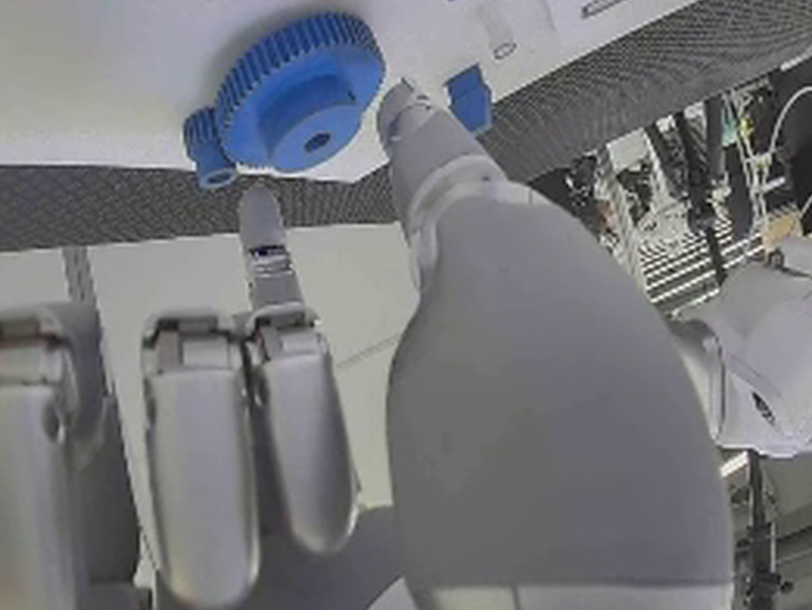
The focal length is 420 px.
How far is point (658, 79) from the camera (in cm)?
31.8
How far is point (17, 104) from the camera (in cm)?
9.8
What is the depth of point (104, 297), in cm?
80.5
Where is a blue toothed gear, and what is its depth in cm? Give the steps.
Position in the image: (300, 94)
Opposite edges: (218, 136), (377, 57)
Size in the image = √((377 - 218)² + (136 - 57)²) = 178 px
Physical size ≈ 5.8 cm
Depth = focal length × physical size / size in the image = 420 × 5.8 / 178 = 13.7 cm
